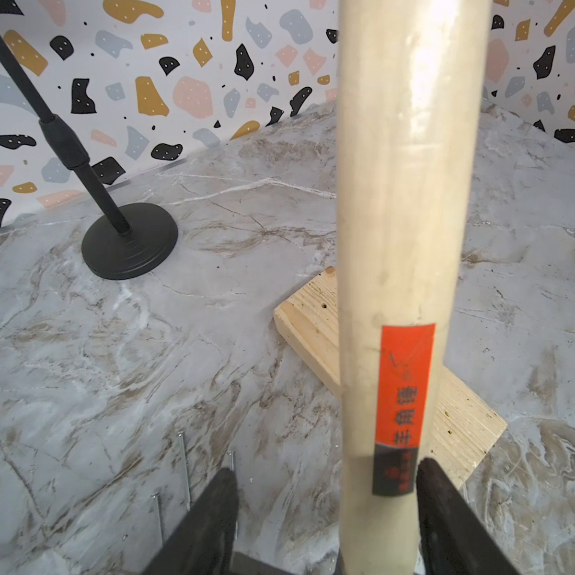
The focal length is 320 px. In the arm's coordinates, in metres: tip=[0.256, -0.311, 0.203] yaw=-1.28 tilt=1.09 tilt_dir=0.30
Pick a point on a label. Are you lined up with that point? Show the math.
Label: at (405, 360)
Where the gripper would land, going straight down: (320, 522)
Error right in the picture ≈ 0.025 m
Error up in the picture ≈ 0.023 m
Picture right, in the arm's axes = (cos(yaw), sin(yaw)) = (cos(-1.28), sin(-1.28)) = (0.287, -0.958)
Picture up, in the arm's axes = (-sin(yaw), cos(yaw)) = (0.958, 0.287)
Move = error right × picture right + error up × picture up = 0.025 × (0.287, -0.958) + 0.023 × (0.958, 0.287) = (0.029, -0.017) m
Goal = tip + move = (0.256, -0.311) + (0.029, -0.017) = (0.285, -0.328) m
Distance to move = √(0.029² + (-0.017)²) = 0.034 m
Lined up (within 0.02 m)? 0.034 ≥ 0.02, so no
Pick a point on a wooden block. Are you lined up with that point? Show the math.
Wooden block: at (469, 426)
Where the gripper would land, going straight down: (320, 522)
Error right in the picture ≈ 0.114 m
Error up in the picture ≈ 0.054 m
Picture right, in the arm's axes = (cos(yaw), sin(yaw)) = (cos(-1.28), sin(-1.28)) = (0.287, -0.958)
Picture up, in the arm's axes = (-sin(yaw), cos(yaw)) = (0.958, 0.287)
Move = error right × picture right + error up × picture up = 0.114 × (0.287, -0.958) + 0.054 × (0.958, 0.287) = (0.084, -0.094) m
Goal = tip + move = (0.256, -0.311) + (0.084, -0.094) = (0.340, -0.405) m
Distance to move = √(0.084² + (-0.094)²) = 0.126 m
Lined up (within 0.02 m)? 0.126 ≥ 0.02, so no
